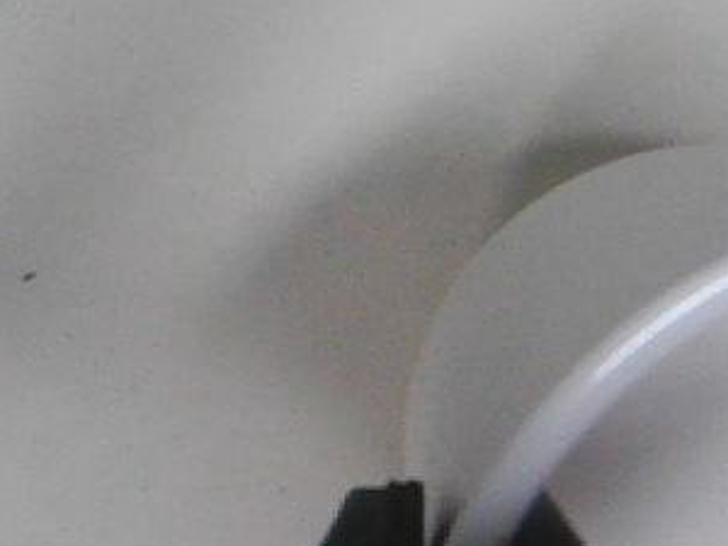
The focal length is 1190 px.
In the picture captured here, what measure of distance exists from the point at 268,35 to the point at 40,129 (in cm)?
3.8

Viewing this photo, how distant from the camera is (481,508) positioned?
0.10 m

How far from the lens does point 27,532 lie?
18.8 cm

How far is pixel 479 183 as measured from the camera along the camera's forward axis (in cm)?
19.2

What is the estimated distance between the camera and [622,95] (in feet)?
0.63

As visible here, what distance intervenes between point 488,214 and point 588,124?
22 millimetres

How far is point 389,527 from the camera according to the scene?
10.1 centimetres

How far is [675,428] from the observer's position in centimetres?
16.9

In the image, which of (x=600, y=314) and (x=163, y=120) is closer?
(x=600, y=314)

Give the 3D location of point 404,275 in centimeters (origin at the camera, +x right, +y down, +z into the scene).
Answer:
(0.6, 0.0, 19.1)

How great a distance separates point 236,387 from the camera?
0.19 meters

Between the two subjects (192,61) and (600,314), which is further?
(192,61)

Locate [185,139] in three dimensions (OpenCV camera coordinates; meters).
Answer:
(-0.028, -0.021, 0.190)

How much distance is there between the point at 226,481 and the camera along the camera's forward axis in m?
0.19

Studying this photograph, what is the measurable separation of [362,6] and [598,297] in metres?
0.10

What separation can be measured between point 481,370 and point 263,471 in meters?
0.04

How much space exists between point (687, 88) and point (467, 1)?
3.9 cm

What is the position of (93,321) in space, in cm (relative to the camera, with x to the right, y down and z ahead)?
(-4.2, 0.8, 18.9)

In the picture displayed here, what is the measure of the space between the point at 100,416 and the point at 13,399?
0.01 meters

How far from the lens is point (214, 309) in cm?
18.9
